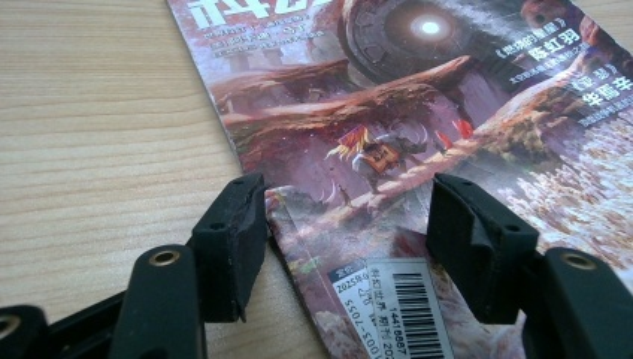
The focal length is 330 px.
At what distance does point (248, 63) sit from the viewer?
157 millimetres

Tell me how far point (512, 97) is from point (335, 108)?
0.079 meters

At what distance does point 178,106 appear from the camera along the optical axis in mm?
143

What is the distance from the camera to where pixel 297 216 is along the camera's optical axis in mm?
97

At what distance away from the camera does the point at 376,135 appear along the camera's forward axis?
0.404 feet

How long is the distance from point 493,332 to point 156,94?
6.14 inches

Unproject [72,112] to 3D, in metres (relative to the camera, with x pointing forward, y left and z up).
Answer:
(0.137, 0.104, 0.029)

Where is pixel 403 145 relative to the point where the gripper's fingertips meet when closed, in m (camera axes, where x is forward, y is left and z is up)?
(0.007, -0.023, 0.020)

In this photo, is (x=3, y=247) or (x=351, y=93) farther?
(x=351, y=93)

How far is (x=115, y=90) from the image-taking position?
0.482 feet

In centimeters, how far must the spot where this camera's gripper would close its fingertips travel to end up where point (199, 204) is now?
5.2

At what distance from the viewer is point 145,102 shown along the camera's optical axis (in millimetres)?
144

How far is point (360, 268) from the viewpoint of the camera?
0.090 m

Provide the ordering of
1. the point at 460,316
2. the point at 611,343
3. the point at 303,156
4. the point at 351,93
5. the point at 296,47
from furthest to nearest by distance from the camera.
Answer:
1. the point at 296,47
2. the point at 351,93
3. the point at 303,156
4. the point at 460,316
5. the point at 611,343

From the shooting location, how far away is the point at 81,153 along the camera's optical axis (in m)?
0.125

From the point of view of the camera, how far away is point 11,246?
102 millimetres

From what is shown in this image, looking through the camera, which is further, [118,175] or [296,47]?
[296,47]

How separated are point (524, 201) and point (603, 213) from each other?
0.079 ft

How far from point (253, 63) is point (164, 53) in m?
0.048

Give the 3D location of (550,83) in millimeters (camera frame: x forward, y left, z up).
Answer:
(153, -111, 46)

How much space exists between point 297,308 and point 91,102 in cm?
12.6

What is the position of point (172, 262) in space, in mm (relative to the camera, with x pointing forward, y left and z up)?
(63, 28, -16)

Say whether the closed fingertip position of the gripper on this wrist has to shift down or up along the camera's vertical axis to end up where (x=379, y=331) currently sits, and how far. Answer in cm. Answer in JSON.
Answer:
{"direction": "down", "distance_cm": 3.1}

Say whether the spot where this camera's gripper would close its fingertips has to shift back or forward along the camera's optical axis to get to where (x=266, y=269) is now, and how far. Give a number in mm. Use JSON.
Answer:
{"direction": "back", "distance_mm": 21}

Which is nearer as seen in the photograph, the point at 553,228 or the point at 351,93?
the point at 553,228

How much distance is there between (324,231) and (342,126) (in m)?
0.055

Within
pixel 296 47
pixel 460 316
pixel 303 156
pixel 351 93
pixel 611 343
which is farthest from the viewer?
pixel 296 47
